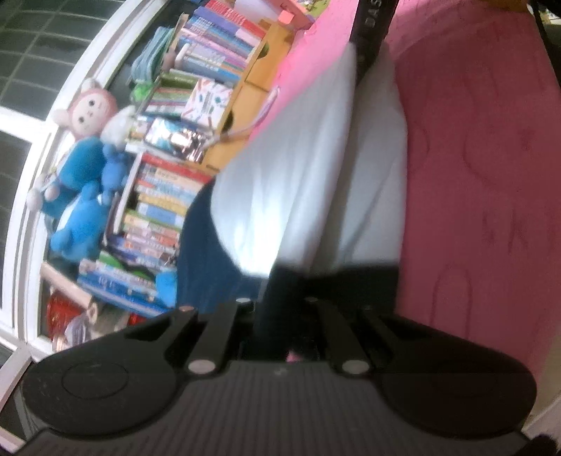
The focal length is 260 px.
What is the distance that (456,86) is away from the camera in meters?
0.12

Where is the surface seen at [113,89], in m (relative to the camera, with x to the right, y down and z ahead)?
(-0.503, -0.416, 0.594)

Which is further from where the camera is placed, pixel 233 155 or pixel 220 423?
pixel 233 155

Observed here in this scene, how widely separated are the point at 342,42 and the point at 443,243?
346 mm

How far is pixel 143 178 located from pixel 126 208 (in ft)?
0.27

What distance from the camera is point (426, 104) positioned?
0.449ft

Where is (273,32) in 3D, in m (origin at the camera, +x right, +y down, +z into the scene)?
(-0.018, -0.540, 0.585)

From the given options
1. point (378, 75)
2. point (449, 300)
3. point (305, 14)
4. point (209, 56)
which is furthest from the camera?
point (209, 56)

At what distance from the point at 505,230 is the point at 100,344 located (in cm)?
15.2

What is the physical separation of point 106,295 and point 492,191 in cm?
63.2

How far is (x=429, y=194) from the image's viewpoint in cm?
12.0

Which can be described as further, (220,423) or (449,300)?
(449,300)

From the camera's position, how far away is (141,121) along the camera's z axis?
556mm

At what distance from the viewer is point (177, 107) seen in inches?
23.10

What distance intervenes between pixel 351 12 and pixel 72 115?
0.71 meters

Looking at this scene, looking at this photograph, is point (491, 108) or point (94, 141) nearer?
point (491, 108)

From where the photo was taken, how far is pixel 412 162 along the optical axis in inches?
5.39

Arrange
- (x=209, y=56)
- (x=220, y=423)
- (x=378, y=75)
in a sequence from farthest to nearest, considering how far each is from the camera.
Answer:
(x=209, y=56)
(x=378, y=75)
(x=220, y=423)

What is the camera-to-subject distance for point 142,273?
517mm

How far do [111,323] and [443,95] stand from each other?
0.64 m

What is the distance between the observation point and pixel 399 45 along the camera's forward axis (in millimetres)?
177

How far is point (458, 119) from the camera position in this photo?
11.2cm

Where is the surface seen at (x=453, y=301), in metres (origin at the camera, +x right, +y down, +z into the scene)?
(0.073, 0.031, 0.089)
